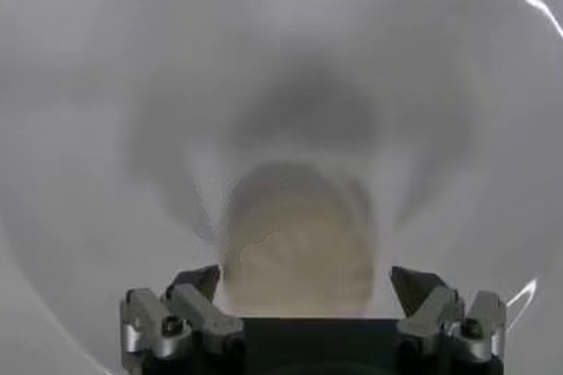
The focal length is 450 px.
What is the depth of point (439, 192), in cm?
26.2
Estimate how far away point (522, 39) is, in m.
0.253
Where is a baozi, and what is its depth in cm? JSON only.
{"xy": [300, 244], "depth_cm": 25.2}
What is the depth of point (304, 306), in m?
0.251
